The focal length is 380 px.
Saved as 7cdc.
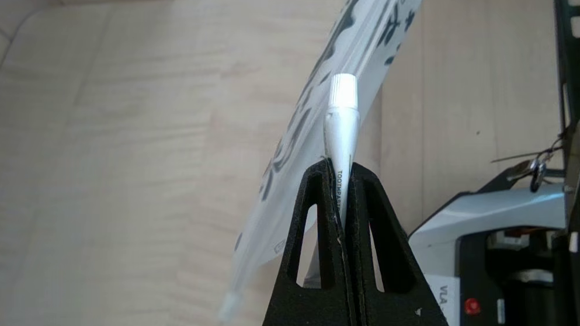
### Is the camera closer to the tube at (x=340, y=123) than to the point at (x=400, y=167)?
Yes.

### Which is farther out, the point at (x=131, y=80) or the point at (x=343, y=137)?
The point at (x=131, y=80).

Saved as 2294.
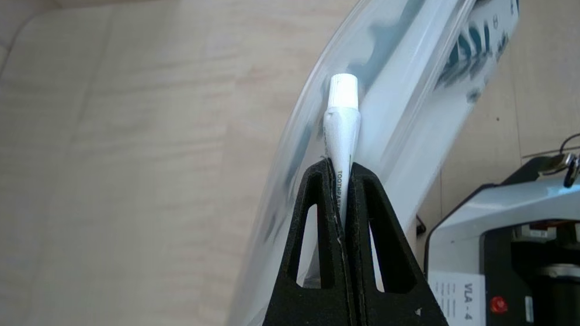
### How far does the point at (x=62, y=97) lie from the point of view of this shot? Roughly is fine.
Approx. 33cm.

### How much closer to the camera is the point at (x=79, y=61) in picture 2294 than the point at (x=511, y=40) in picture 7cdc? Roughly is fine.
80cm.

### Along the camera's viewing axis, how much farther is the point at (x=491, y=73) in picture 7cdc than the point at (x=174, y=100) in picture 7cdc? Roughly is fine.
Approx. 78cm.

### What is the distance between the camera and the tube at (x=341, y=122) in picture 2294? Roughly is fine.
Approx. 12cm.

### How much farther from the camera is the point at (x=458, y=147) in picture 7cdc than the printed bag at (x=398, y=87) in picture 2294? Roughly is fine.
89cm.

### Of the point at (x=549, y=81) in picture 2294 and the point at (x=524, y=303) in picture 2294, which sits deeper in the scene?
The point at (x=549, y=81) in picture 2294.

